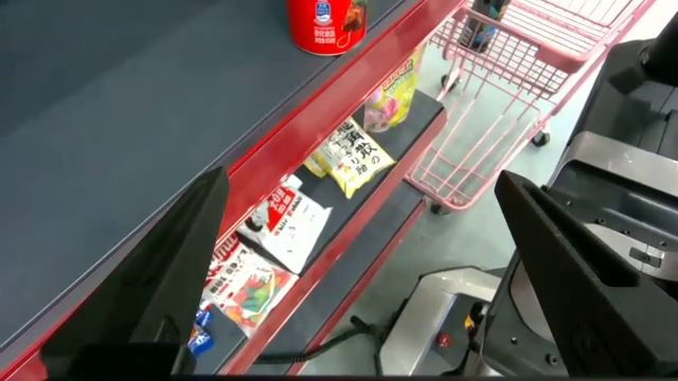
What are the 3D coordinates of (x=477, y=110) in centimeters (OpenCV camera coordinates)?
(57.7, -35.4, 141.1)

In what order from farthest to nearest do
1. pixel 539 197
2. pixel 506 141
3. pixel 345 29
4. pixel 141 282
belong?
pixel 506 141 > pixel 345 29 > pixel 539 197 > pixel 141 282

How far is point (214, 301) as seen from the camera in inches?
22.25

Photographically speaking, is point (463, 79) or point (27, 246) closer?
point (27, 246)

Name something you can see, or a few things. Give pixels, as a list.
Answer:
- pink wire cart (509, 95)

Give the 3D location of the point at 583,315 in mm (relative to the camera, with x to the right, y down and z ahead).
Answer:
(60, 29, 84)

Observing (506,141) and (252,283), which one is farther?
(506,141)

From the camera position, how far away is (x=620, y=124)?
16.39 inches

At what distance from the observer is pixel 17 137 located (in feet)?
0.802

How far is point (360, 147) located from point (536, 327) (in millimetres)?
475

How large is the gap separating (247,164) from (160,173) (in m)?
0.057

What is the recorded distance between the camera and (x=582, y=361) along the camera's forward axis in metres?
0.085

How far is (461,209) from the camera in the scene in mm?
1115

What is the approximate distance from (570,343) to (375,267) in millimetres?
1005

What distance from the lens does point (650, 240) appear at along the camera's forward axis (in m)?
0.352

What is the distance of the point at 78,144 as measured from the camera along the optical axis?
241 millimetres

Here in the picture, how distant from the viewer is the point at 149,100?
0.847 ft

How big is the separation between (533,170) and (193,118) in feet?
4.519
